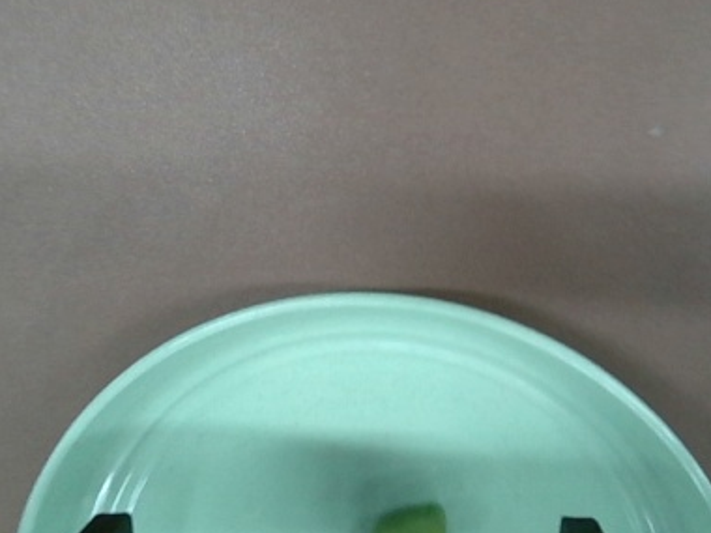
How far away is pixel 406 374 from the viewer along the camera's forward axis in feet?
0.650

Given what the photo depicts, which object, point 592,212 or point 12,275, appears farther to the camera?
point 12,275

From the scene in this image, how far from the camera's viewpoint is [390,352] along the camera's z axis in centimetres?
19.6

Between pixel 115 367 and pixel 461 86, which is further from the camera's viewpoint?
pixel 115 367

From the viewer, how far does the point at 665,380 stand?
0.195 metres

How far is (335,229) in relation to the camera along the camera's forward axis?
202 mm

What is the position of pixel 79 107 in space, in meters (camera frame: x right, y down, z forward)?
(-0.077, -0.044, 0.207)

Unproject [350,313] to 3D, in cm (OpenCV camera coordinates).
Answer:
(-0.1, 1.2, 18.4)

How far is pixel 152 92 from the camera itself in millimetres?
204

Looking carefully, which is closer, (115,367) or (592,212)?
(592,212)

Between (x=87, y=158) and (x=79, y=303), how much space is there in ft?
0.139

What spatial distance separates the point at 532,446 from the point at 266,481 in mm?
77

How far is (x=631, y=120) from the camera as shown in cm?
18.8

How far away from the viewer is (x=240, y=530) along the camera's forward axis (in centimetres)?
21.3

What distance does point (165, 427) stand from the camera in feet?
0.679

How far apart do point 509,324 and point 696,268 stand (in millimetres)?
61

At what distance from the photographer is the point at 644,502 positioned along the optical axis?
0.619 ft

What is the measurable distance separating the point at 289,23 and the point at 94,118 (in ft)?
0.200

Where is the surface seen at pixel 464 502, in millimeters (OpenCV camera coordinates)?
(31, 67, 202)

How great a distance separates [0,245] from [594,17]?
177mm

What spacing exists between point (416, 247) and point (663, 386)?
0.257 feet
